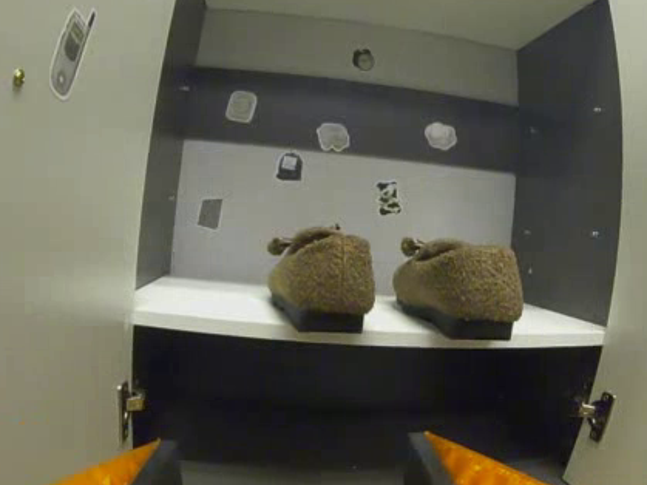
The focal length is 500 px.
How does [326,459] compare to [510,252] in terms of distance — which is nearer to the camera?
[510,252]

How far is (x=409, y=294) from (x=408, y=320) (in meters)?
0.037

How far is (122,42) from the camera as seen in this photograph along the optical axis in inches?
12.76

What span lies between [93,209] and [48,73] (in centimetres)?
13.4

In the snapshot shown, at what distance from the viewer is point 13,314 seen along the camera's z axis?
219 millimetres

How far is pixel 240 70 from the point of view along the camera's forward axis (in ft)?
2.557

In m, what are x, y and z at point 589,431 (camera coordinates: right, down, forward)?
(0.350, 0.283, 0.539)

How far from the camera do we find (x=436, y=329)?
0.496 meters

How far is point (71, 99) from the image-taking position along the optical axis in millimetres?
257

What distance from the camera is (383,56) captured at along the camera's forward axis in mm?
803

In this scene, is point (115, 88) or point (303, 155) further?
point (303, 155)

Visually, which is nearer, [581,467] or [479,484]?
[479,484]

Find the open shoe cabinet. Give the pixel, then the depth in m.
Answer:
[374,122], 0.810 m

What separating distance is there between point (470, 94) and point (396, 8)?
22.6cm

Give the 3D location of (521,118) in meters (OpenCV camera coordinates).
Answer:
(0.360, -0.251, 0.820)

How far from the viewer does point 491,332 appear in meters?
0.457

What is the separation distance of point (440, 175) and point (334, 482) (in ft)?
1.891

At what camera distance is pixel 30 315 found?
24.2 cm
